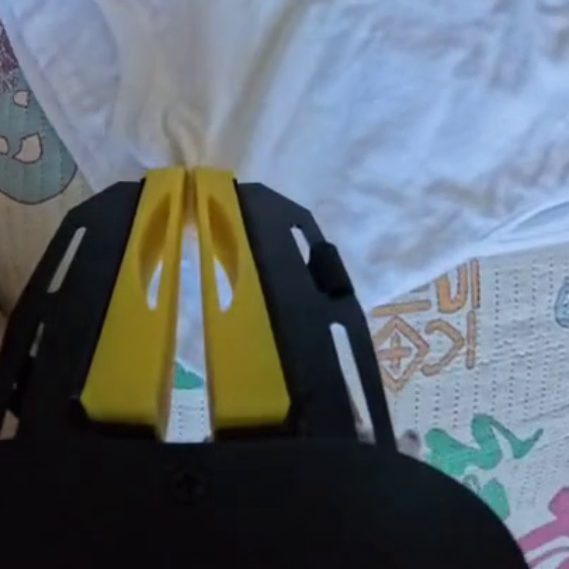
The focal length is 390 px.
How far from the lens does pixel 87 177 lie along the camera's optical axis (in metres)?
0.200

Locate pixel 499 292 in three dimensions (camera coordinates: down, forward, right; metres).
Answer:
(0.011, 0.227, 0.130)

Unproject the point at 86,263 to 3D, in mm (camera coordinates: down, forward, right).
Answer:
(-3, 78, -42)

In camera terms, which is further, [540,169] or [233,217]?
[540,169]

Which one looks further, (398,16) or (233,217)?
(398,16)

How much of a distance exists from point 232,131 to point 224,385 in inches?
6.55

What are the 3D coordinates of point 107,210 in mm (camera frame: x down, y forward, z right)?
(-17, 89, -44)

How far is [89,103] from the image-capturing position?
193mm

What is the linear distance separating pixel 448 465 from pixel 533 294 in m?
0.115

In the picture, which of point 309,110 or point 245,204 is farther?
point 309,110

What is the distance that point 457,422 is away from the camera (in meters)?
0.235

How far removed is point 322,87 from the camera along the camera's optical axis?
201mm

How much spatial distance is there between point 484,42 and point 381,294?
6.56 inches

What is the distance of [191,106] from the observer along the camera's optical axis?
0.197 m

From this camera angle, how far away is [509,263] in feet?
0.737

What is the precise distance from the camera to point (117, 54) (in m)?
0.189

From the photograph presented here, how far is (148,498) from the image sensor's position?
0.162 ft

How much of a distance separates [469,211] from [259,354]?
0.189 meters

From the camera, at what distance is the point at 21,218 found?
0.204 meters

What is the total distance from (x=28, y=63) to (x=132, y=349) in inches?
9.03

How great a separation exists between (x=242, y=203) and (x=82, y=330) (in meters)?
0.052
